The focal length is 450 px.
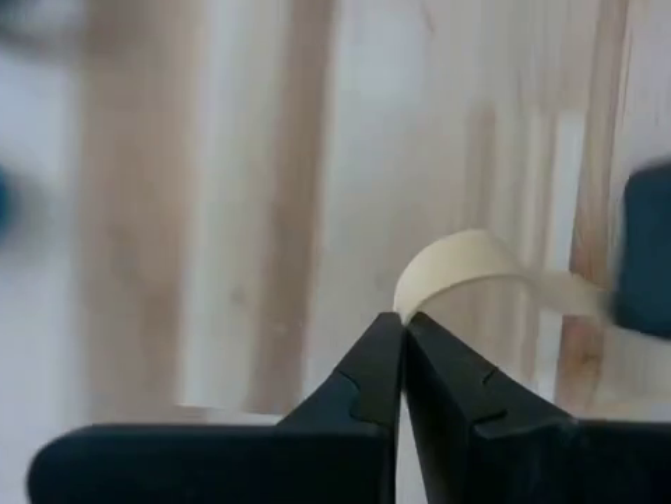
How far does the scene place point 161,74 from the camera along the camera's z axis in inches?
6.11

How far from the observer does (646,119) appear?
146mm

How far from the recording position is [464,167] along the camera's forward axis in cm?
15.1

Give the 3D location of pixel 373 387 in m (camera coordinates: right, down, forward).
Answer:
(0.006, 0.020, 0.068)

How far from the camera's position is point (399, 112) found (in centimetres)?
15.1

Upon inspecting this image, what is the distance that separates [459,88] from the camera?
15.0cm

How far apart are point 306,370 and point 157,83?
10.9cm

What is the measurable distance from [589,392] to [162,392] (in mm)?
149

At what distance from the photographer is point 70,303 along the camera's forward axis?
16.1cm

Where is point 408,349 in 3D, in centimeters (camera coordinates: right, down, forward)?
(1.5, 1.9, 8.8)

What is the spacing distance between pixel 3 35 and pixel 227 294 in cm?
11.4

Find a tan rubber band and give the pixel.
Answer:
(464, 269)

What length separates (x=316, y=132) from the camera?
15.3 cm

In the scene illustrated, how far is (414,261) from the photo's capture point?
0.151 metres

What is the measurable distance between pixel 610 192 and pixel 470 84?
0.060 metres
